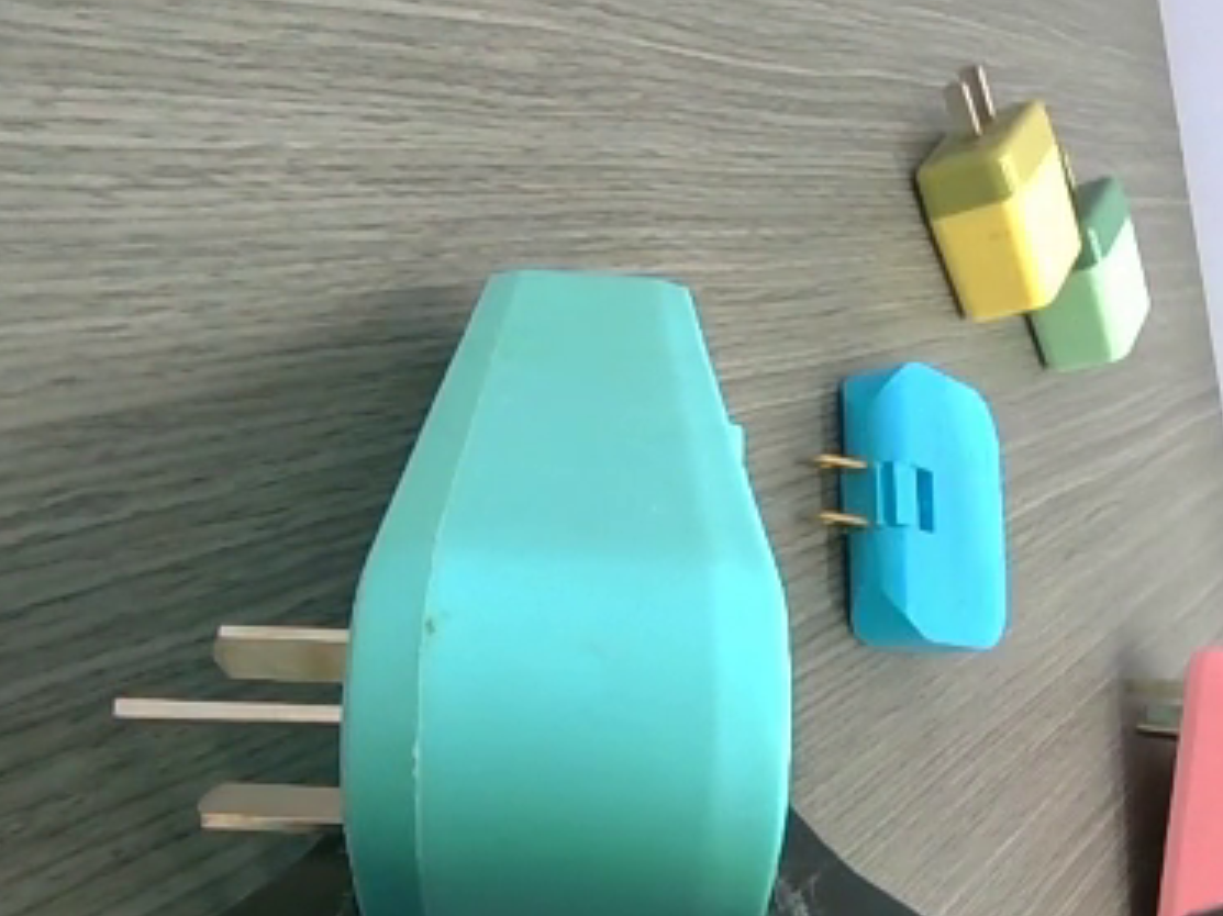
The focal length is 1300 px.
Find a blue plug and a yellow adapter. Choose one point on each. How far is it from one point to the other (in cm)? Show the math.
Blue plug: at (921, 495), depth: about 29.5 cm
Yellow adapter: at (993, 189), depth: about 32.3 cm
Difference in the image plane: about 8.4 cm
Depth difference = 32.3 - 29.5 = 2.8 cm
Straight-line distance = sqrt(difference in the image plane^2 + depth difference^2) = sqrt(8.4^2 + 2.8^2) = 8.9 cm
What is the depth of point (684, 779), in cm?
8.9
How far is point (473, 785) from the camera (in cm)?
8.8
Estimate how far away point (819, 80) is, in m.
0.301
